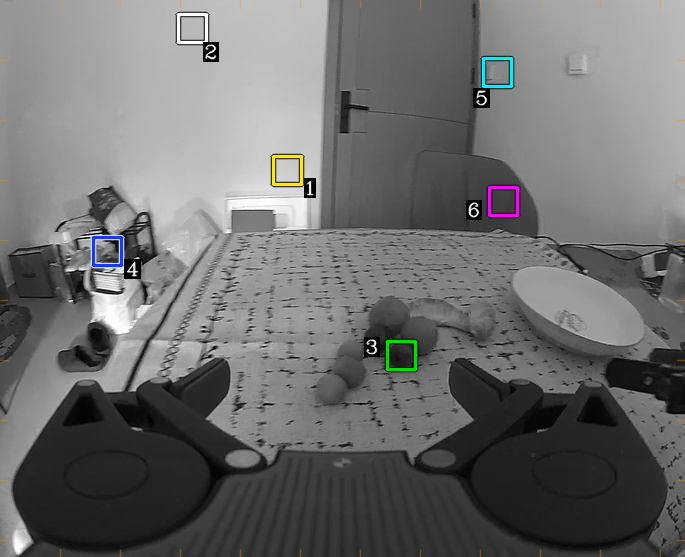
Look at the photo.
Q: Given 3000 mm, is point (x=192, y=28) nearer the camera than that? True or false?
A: true
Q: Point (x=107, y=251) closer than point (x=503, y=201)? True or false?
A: false
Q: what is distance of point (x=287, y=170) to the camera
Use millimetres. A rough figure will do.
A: 1728 mm
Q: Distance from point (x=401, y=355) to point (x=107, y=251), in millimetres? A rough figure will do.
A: 1909 mm
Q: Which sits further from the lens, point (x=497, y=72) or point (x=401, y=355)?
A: point (x=497, y=72)
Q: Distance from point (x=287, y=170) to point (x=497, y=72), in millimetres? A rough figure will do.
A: 1282 mm
